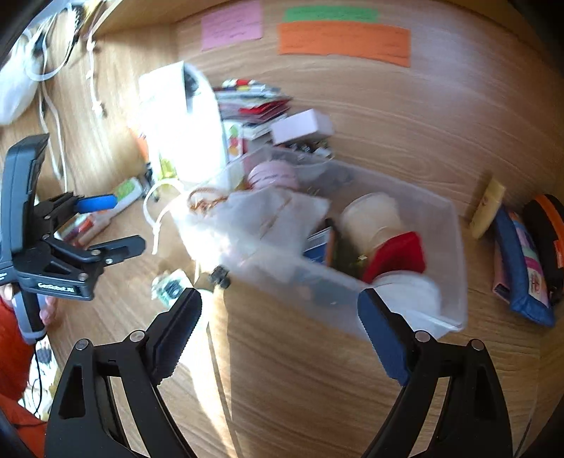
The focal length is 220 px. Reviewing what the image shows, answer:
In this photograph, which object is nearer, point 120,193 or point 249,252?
point 249,252

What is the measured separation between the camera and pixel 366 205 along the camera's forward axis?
190 mm

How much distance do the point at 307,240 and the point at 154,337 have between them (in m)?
0.156

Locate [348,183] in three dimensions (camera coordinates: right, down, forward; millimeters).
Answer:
(84, -62, 251)

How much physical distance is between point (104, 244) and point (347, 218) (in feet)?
0.706

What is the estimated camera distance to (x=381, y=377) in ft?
0.443

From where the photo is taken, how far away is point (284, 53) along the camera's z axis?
263 millimetres

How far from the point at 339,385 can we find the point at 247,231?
15.0cm

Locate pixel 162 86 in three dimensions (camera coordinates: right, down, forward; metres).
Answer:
(-0.171, -0.216, 0.230)

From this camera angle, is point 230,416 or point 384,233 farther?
point 384,233

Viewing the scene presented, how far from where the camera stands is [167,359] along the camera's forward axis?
6.3 cm

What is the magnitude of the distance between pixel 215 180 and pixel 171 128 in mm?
207

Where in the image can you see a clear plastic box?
[454, 254]

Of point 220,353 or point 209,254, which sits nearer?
point 220,353

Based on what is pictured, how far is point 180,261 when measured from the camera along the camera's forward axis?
23.5cm

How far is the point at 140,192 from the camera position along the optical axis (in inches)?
13.19

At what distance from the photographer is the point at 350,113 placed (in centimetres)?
28.8

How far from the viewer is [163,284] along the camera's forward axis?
184 mm
